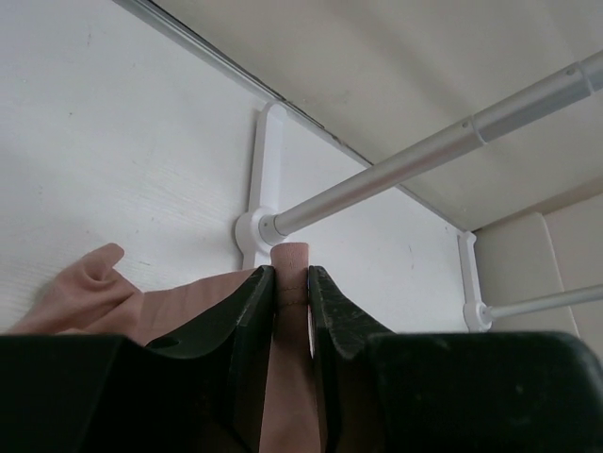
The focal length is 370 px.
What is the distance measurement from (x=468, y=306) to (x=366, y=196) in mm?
513

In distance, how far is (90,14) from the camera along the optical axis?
359 mm

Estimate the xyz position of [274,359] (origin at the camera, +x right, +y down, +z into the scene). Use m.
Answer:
(-0.010, 0.044, 0.126)

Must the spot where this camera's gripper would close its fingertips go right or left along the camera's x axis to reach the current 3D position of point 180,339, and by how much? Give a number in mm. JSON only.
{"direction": "left", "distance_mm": 19}

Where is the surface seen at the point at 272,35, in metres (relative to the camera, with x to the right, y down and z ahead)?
(-0.039, -0.244, 0.456)

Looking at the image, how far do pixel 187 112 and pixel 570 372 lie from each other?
1.406 ft

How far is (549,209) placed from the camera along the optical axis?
80.5 cm

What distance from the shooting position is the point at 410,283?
0.61 m

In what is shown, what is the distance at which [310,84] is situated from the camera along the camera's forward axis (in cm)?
52.1

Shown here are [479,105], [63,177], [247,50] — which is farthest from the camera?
[479,105]

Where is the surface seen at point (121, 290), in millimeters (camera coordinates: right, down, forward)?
(-138, 44, 276)

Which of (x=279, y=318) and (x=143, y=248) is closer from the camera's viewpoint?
(x=279, y=318)

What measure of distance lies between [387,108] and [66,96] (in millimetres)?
420

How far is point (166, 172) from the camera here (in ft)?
1.20

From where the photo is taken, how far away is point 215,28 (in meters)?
0.45

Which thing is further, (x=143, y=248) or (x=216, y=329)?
(x=143, y=248)

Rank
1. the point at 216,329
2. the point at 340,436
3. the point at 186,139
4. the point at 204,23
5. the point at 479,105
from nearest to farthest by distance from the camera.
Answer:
the point at 340,436 → the point at 216,329 → the point at 186,139 → the point at 204,23 → the point at 479,105

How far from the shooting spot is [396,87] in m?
0.53

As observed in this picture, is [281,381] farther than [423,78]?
No

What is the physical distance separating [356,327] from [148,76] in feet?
1.29

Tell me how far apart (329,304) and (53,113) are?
32.4 cm

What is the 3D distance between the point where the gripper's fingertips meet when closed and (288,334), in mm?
29

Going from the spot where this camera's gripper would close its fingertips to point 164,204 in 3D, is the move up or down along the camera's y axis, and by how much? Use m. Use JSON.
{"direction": "up", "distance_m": 0.042}

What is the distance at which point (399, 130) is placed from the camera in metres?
0.60

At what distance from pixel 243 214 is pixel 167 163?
0.09 metres

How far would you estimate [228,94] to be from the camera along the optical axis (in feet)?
1.50

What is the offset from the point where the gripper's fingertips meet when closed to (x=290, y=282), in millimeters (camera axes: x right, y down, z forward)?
(1, 2, -17)
